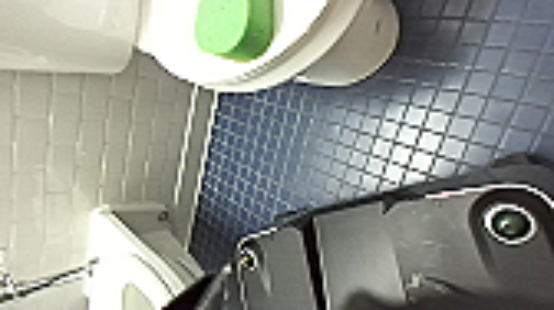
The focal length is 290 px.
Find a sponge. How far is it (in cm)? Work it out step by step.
Position in the image: (232, 24)
Edges: (196, 31), (272, 31)
Apparent size = 272 − 196 = 76 px
True size ≈ 11.6 cm
Depth = focal length × true size / apparent size = 290 × 11.6 / 76 = 44.3 cm
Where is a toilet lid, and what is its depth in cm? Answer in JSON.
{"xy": [166, 41], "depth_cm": 60.7}
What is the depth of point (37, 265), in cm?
92.6
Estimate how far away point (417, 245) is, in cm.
50.8
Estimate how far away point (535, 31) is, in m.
0.583
